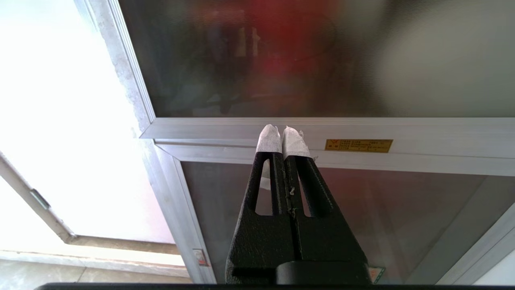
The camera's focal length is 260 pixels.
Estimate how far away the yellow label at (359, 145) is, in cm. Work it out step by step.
Physical size: about 8.7 cm
Opposite edges: (325, 144), (390, 146)
Size in pixels = sqrt((390 - 325)^2 + (146 - 144)^2) = 65 px
Distance = focal length * physical size / size in pixels = 260 * 8.7 / 65 = 34.8 cm
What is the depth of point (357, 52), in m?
0.300
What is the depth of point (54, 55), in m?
0.560
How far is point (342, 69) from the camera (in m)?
0.313
